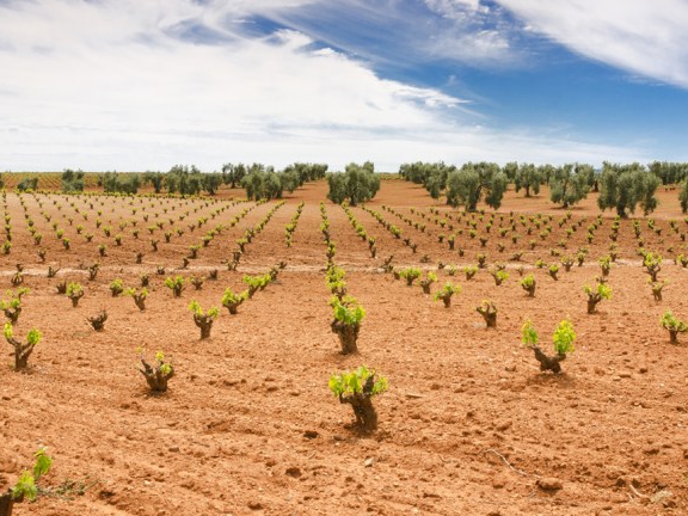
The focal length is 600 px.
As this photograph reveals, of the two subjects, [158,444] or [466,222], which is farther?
[466,222]

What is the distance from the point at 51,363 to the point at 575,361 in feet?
39.3

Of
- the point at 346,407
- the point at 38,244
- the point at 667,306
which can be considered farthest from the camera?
the point at 38,244

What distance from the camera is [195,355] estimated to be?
15.0 m

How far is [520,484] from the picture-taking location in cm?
793

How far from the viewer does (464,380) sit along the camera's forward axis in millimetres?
12168

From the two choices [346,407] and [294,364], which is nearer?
[346,407]

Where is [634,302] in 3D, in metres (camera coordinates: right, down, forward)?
(10.22, 1.57, 21.15)

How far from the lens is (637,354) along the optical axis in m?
13.8

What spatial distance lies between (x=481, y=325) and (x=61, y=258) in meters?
32.5

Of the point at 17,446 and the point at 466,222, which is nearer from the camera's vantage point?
the point at 17,446

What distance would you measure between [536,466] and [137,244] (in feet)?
143

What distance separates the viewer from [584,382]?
11742 millimetres

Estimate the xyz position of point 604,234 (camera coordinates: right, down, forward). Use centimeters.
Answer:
(2517, -224, 5803)

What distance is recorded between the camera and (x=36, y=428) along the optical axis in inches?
384

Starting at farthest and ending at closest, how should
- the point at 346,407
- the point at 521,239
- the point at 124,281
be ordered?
1. the point at 521,239
2. the point at 124,281
3. the point at 346,407

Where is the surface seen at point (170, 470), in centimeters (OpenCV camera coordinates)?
(-241, 294, 831)

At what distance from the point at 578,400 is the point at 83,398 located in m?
9.22

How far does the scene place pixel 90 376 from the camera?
12957 millimetres

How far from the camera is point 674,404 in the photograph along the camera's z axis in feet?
34.0

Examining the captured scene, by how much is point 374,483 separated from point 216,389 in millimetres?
4999

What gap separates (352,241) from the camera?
52.5 meters

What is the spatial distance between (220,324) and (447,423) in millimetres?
11019
